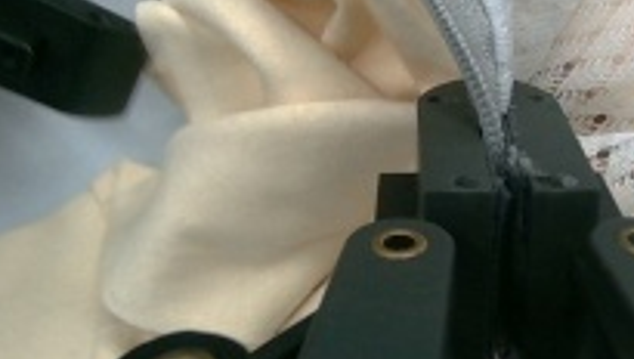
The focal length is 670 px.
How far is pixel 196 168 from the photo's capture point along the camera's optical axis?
13.5 cm

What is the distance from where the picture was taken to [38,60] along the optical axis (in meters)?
0.16

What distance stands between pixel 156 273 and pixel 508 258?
77 millimetres

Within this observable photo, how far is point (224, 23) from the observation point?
5.45 inches

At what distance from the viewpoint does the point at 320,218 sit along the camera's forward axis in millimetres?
143

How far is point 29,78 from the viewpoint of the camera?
0.521 feet

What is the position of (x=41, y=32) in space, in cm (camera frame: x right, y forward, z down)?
(-5.7, 15.3, -3.2)

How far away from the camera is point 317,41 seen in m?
0.14

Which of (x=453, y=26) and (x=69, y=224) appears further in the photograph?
(x=69, y=224)

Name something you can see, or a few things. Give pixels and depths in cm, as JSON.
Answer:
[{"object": "cream cloth", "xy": [255, 131], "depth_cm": 13.1}]

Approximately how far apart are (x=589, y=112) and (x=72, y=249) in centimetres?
14.3

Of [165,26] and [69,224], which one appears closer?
[165,26]

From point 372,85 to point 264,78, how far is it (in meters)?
0.02

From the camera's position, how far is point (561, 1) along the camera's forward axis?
0.13m

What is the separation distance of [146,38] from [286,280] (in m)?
0.06

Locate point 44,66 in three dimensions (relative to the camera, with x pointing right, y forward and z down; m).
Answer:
(-0.058, 0.157, -0.025)

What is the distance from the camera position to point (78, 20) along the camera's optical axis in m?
0.15

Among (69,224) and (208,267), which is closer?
(208,267)
